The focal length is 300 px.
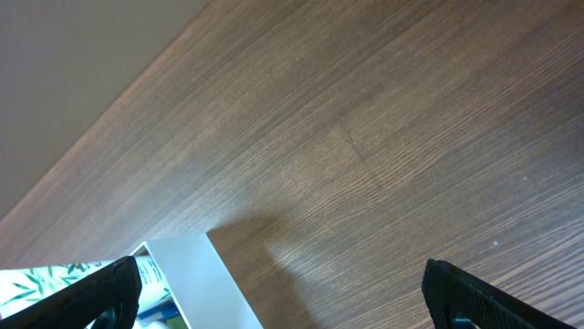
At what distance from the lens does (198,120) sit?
17.04 inches

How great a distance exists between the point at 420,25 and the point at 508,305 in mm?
348

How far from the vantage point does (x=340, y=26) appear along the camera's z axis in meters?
0.372

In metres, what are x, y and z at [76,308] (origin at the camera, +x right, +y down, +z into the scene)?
(-0.048, 0.032, 0.065)

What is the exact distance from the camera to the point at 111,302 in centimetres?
7.9

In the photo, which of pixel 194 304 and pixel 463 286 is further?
pixel 194 304

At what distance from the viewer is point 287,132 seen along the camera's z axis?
0.379 meters

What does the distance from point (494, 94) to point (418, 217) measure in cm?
14.8

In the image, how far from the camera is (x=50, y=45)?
0.381 meters

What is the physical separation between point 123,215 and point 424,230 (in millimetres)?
431

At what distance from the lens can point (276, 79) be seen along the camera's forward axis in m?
0.395

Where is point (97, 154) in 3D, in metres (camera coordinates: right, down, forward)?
(-0.329, -0.015, 0.503)

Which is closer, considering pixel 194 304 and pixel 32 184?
pixel 194 304

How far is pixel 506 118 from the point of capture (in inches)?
11.57

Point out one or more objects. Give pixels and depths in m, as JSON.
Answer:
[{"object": "leaf-printed packet", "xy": [55, 280], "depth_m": 0.236}]

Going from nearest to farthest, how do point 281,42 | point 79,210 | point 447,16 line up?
point 447,16
point 281,42
point 79,210

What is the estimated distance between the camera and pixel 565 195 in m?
0.269

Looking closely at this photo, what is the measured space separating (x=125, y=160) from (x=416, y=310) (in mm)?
459
